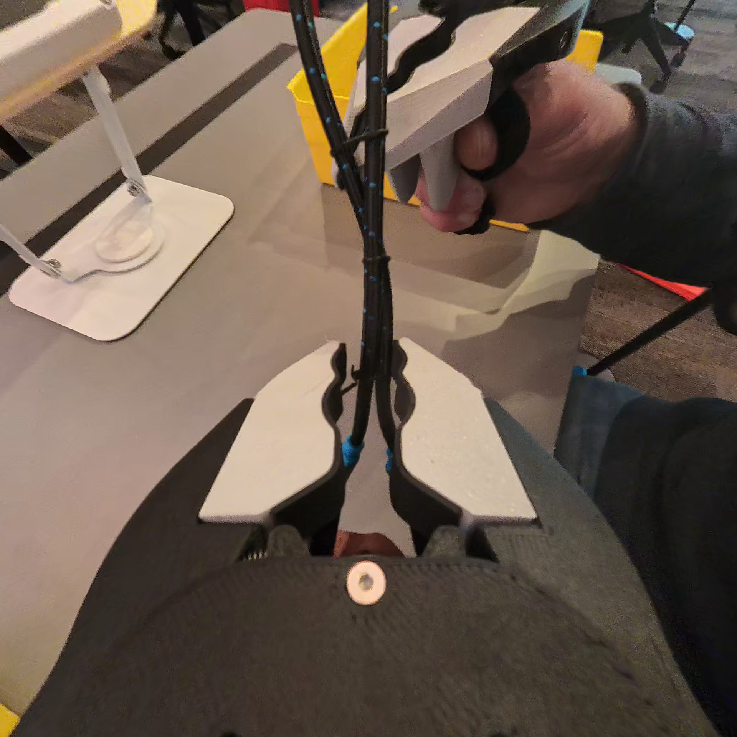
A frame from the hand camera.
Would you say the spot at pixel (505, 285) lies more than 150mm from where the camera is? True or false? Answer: True.
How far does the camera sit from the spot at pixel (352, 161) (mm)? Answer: Looks like 104mm.
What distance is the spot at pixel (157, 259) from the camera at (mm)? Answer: 352mm or so.
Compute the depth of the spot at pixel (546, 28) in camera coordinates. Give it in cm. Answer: 11.0cm from the camera.
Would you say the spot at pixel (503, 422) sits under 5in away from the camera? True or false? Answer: True.
